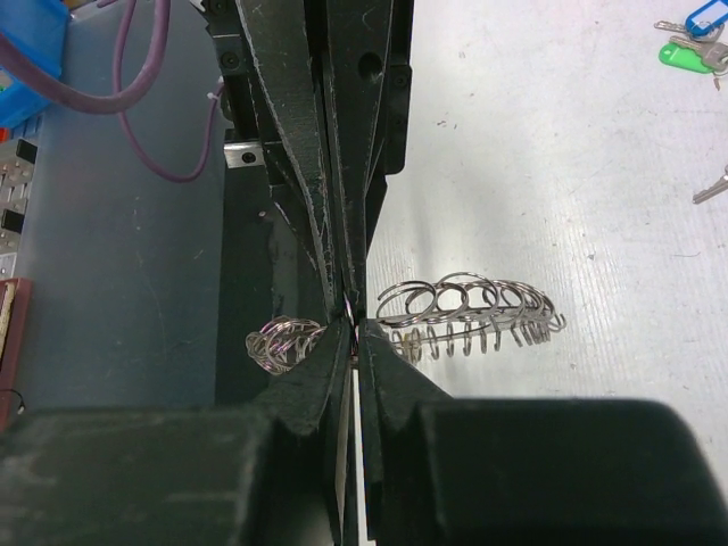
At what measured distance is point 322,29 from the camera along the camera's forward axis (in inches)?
5.38

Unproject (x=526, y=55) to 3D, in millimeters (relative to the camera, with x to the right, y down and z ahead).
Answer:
(167, -220, 452)

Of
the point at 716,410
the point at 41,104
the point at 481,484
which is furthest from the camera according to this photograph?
the point at 41,104

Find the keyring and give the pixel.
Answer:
(468, 311)

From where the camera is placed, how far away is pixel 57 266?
2.038 feet

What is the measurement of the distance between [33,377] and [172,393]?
0.237 meters

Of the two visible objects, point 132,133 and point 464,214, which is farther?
point 132,133

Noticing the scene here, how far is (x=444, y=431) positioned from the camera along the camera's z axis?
0.034 metres

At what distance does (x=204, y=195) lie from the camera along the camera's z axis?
0.556 metres

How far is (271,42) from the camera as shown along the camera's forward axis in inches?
5.21

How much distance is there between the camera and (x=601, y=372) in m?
0.355

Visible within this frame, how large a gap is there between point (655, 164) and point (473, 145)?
0.159m

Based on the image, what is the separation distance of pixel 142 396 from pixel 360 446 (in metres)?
0.268

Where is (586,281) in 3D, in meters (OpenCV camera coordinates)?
(0.190, 0.009, 0.377)

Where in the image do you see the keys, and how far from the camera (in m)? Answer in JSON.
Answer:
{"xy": [683, 51], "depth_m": 0.397}

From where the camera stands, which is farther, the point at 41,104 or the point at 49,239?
the point at 41,104

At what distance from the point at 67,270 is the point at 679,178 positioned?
71.8 cm

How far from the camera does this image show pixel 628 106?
0.403 metres

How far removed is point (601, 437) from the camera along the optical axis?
0.105 feet
